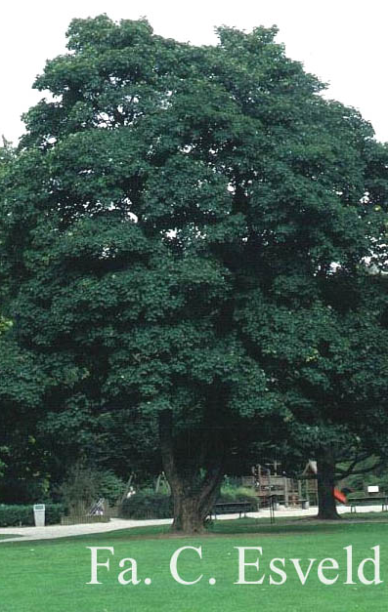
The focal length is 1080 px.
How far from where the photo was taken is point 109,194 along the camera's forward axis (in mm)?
28548

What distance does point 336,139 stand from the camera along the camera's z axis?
31.0 m

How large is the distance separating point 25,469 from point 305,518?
13.3 metres

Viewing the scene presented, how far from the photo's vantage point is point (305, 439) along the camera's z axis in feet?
94.8

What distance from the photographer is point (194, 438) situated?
104 ft

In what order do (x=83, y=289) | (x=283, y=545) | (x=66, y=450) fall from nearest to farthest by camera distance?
1. (x=283, y=545)
2. (x=83, y=289)
3. (x=66, y=450)

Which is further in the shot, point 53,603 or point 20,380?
point 20,380

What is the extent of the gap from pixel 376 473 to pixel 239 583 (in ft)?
169

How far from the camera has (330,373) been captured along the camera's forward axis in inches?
1159

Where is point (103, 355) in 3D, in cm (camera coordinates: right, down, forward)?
(-248, 136, 2962)

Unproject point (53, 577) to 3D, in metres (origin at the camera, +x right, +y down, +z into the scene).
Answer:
(-2.24, 4.32, 17.27)

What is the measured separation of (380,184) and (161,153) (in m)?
6.89

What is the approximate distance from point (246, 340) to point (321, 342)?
78.3 inches

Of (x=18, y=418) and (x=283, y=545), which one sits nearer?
(x=283, y=545)

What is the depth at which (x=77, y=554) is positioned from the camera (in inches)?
881

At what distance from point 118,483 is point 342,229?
35940 millimetres

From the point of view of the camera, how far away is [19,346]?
98.1 feet

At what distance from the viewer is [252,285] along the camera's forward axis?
29525mm

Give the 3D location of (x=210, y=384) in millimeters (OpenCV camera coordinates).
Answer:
(431, 2027, 28138)

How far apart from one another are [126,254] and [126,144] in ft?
9.67

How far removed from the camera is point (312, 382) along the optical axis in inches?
1114

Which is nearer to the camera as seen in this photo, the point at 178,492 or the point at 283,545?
the point at 283,545

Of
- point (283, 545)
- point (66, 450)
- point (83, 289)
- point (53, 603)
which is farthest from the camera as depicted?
point (66, 450)
